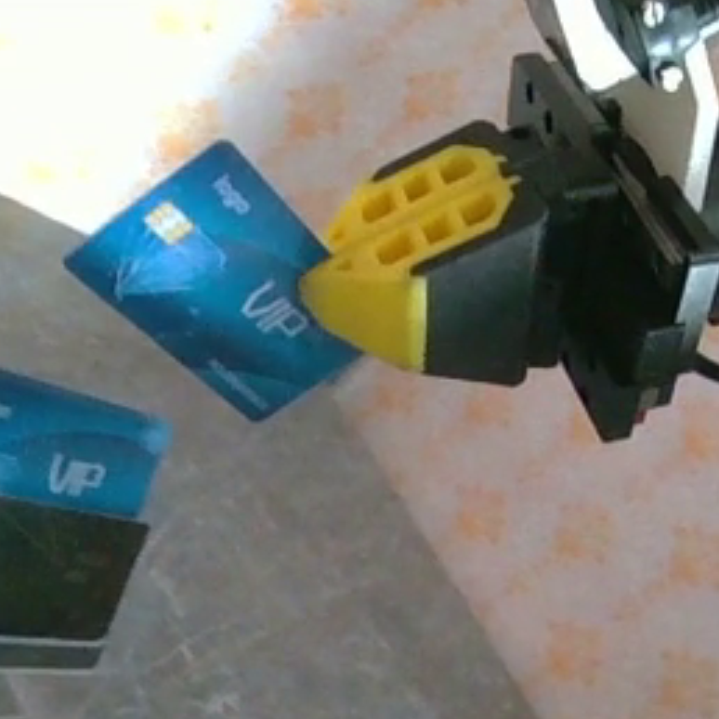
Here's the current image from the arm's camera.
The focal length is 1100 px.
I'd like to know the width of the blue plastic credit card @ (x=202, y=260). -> 50 mm
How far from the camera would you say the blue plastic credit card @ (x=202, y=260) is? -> 283 mm
